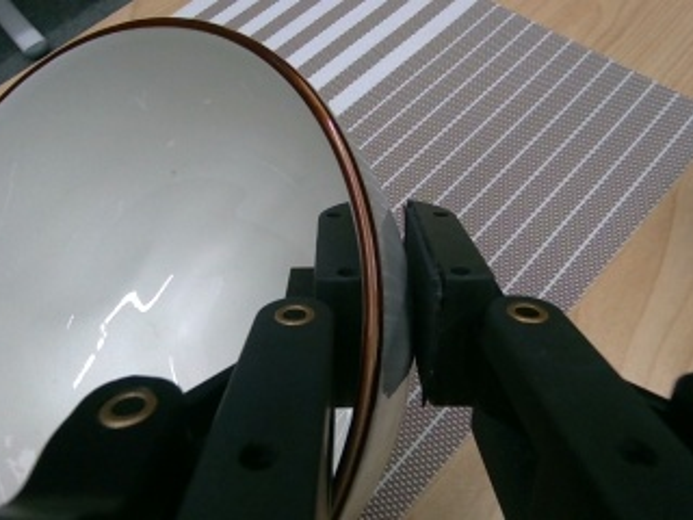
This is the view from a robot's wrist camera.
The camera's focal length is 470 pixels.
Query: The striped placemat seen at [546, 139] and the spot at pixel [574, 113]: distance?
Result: Roughly 2.4 cm.
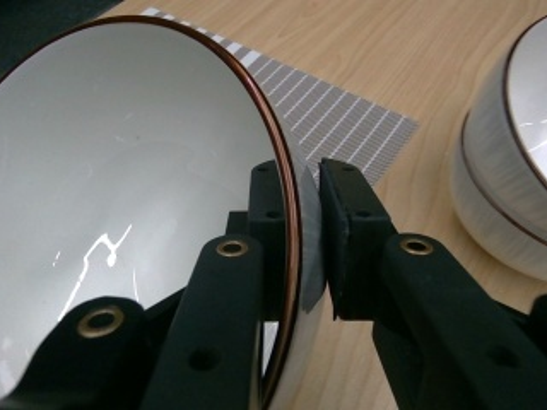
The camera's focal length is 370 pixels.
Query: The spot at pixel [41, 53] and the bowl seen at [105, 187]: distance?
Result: Roughly 5.9 cm.
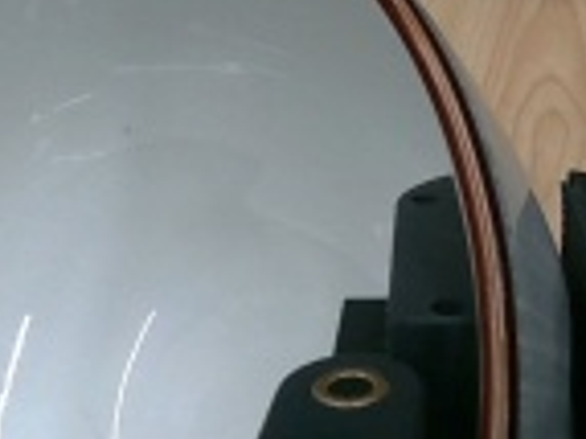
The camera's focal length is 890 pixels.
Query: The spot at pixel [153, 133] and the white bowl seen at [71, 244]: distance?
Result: Roughly 2.8 cm.
